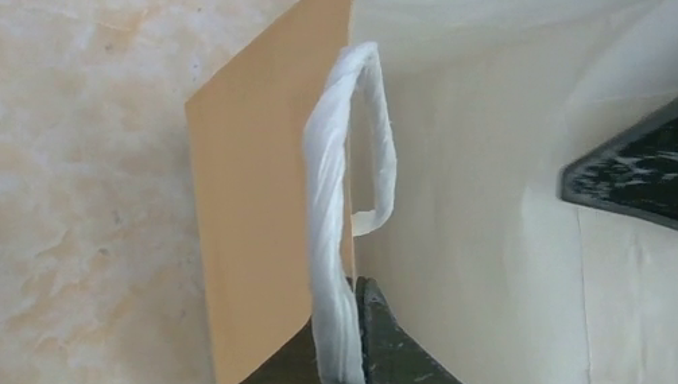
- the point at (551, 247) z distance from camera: 0.21 metres
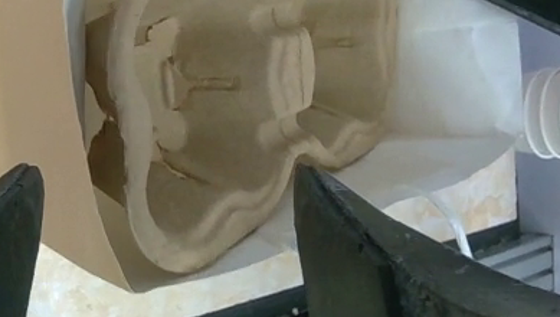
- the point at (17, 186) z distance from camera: 0.12 metres
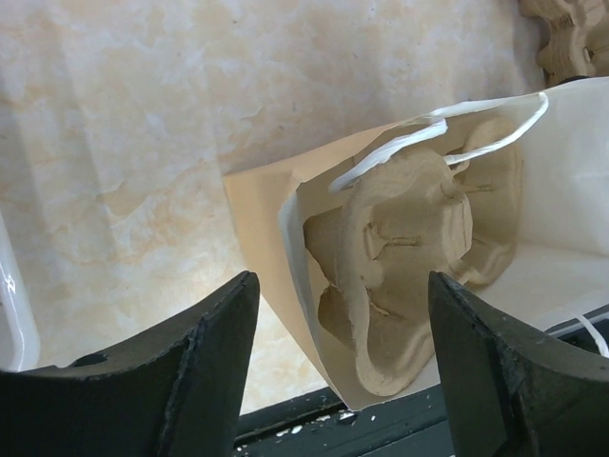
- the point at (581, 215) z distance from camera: 0.26 metres
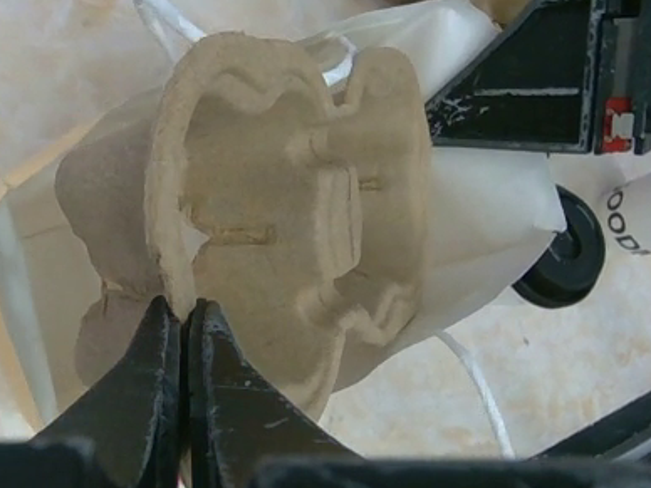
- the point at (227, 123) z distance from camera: 0.18 metres
